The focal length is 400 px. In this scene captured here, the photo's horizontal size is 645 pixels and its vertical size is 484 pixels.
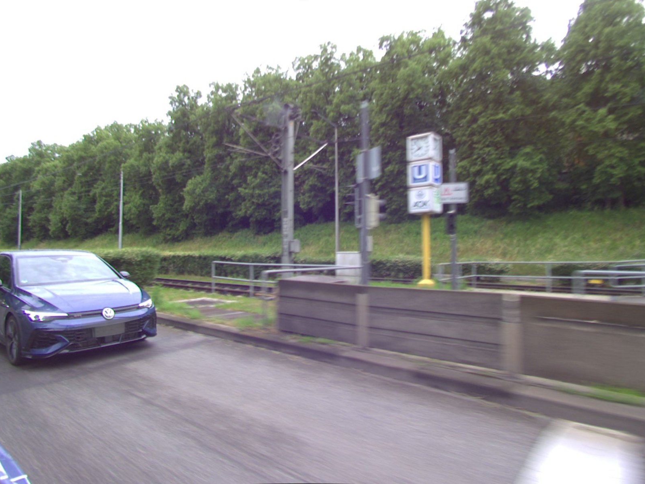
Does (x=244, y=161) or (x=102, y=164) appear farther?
(x=102, y=164)

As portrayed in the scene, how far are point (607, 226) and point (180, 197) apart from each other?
134 ft

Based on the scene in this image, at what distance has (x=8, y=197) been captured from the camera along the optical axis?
74.3 meters

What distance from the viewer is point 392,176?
32327 mm

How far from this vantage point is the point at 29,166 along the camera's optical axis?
6975 centimetres

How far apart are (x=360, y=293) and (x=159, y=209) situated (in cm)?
4538

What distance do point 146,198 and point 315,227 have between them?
2531 cm

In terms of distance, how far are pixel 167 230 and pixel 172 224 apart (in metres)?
0.97

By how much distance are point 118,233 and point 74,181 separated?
1363 centimetres

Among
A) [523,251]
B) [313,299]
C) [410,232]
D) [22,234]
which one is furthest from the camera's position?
[22,234]

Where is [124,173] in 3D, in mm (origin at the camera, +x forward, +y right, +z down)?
(52752, -26510, -8908)

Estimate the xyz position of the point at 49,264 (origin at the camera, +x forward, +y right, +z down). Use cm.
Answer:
(769, -537, 43)

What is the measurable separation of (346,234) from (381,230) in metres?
3.11

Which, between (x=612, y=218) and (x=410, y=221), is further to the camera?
(x=410, y=221)

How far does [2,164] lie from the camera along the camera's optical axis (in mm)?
72205

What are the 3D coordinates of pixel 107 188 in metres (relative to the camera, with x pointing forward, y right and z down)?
(54.10, -29.64, -7.12)

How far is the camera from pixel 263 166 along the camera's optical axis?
39635 millimetres

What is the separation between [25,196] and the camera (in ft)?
225

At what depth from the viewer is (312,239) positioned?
34770 mm

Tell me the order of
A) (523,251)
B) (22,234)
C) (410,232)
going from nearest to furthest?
(523,251) < (410,232) < (22,234)

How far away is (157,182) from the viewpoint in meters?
47.3

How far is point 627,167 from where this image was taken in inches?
951

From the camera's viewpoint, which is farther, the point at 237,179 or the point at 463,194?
the point at 237,179
